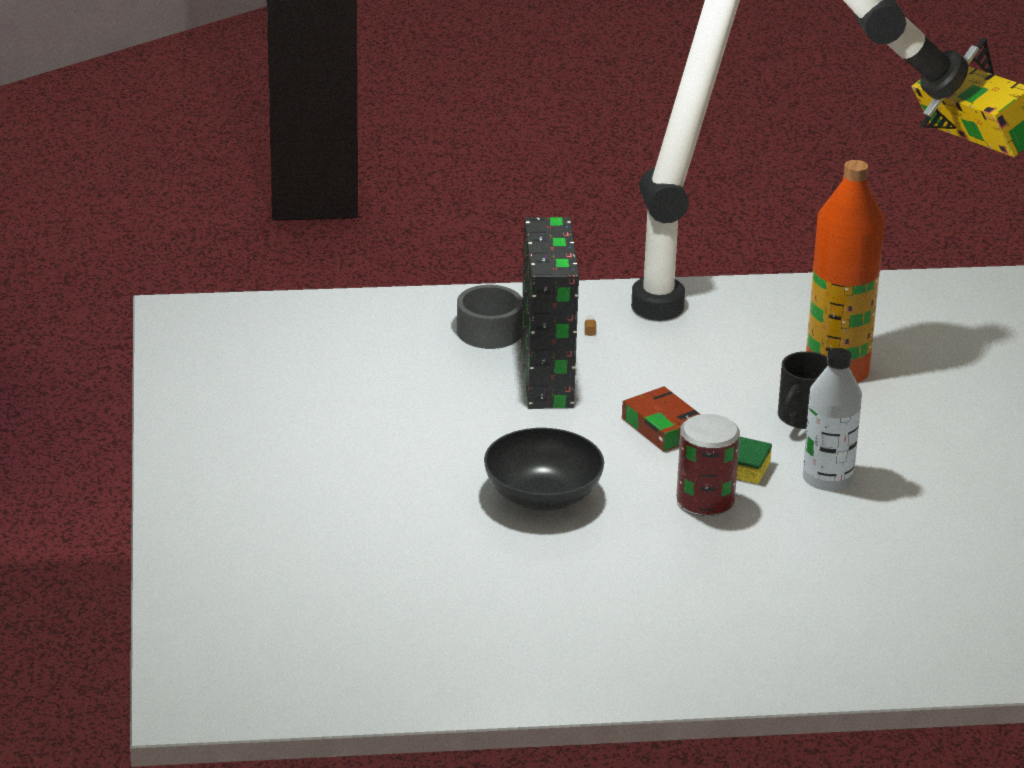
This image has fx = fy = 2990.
The bowl at (543, 467) to the box at (658, 416), how far? Use m. 0.18
how far is the surface at (747, 577) from the bottle at (832, 425) in real life
Use m. 0.24
Find the distance between the bottle at (832, 425) and the camera. Use m. 3.75
Compute the depth of the box at (658, 416) in camera coordinates. Use m. 3.88
what is distance of the surface at (556, 382) to the camera
Use m. 3.92
Tell me the distance from the camera to the bowl at (543, 467). Use m. 3.81
How far off is the surface at (219, 642) from whoever took this picture? Use m. 3.51
Judging from the image, how far is the surface at (747, 711) from the surface at (711, 716)? Use m. 0.04
